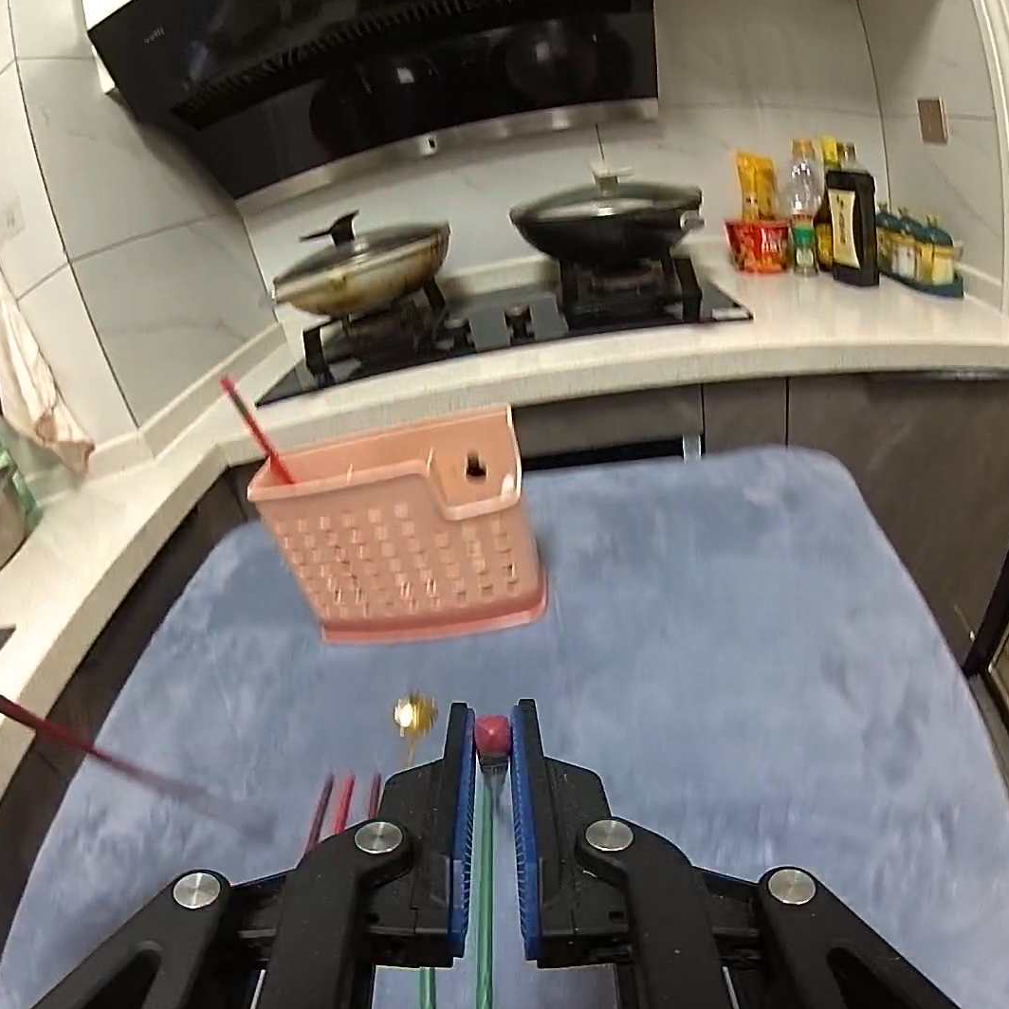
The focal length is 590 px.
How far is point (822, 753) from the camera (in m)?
0.297
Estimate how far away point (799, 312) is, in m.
0.719
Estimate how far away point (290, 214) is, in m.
1.066
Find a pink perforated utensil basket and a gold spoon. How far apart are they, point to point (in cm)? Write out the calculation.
Pink perforated utensil basket: pixel (404, 537), depth ≈ 39.3 cm
Gold spoon: pixel (414, 712), depth ≈ 38.2 cm
Offset across the image ≈ 11.7 cm
Depth offset = 39.3 - 38.2 = 1.1 cm
Straight-line distance = sqrt(offset across the image^2 + depth offset^2) = sqrt(11.7^2 + 1.1^2) = 11.8 cm
